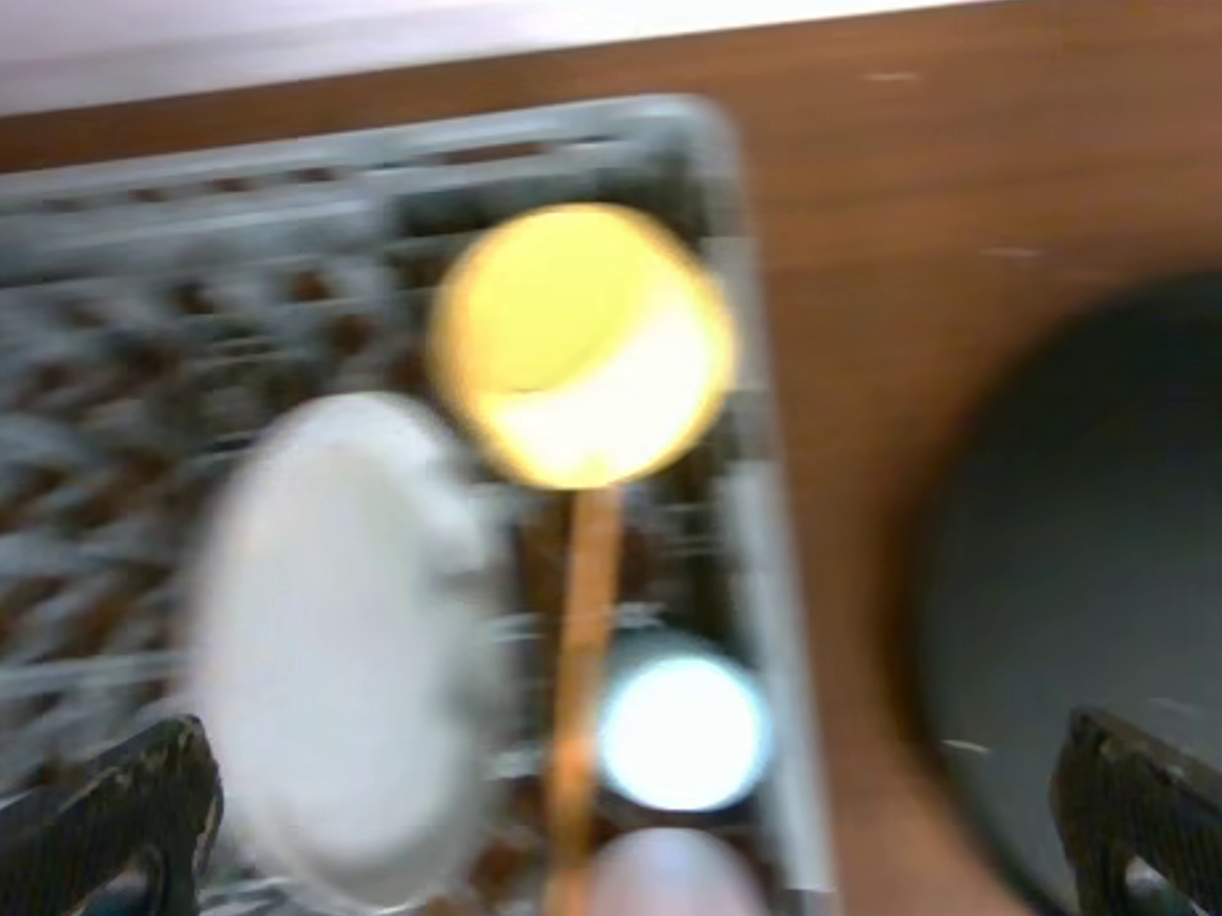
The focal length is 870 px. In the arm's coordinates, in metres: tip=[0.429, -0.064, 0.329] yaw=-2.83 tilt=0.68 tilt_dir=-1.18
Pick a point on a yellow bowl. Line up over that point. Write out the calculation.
Yellow bowl: at (581, 350)
Spot straight below the gripper: (676, 682)
Offset right in the picture ≈ -0.034 m
Offset up in the picture ≈ 0.118 m
Picture right, in the arm's axes = (cos(yaw), sin(yaw)) = (cos(-2.83), sin(-2.83)) = (-0.952, -0.307)
Picture up, in the arm's axes = (-sin(yaw), cos(yaw)) = (0.307, -0.952)
Move = offset right × picture right + offset up × picture up = -0.034 × (-0.952, -0.307) + 0.118 × (0.307, -0.952) = (0.069, -0.102) m
Target = tip + move = (0.429, -0.064) + (0.069, -0.102) = (0.498, -0.166) m
Distance to move = √(0.069² + (-0.102)²) = 0.123 m
Already lined up (within 0.02 m)? 0.123 ≥ 0.02, so no
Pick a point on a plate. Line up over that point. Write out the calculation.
Plate: at (350, 651)
Spot straight below the gripper: (676, 682)
Offset right in the picture ≈ -0.127 m
Offset up in the picture ≈ 0.009 m
Picture right, in the arm's axes = (cos(yaw), sin(yaw)) = (cos(-2.83), sin(-2.83)) = (-0.952, -0.307)
Picture up, in the arm's axes = (-sin(yaw), cos(yaw)) = (0.307, -0.952)
Move = offset right × picture right + offset up × picture up = -0.127 × (-0.952, -0.307) + 0.009 × (0.307, -0.952) = (0.124, 0.030) m
Target = tip + move = (0.429, -0.064) + (0.124, 0.030) = (0.553, -0.034) m
Distance to move = √(0.124² + 0.030²) = 0.128 m
Already lined up (within 0.02 m)? 0.128 ≥ 0.02, so no
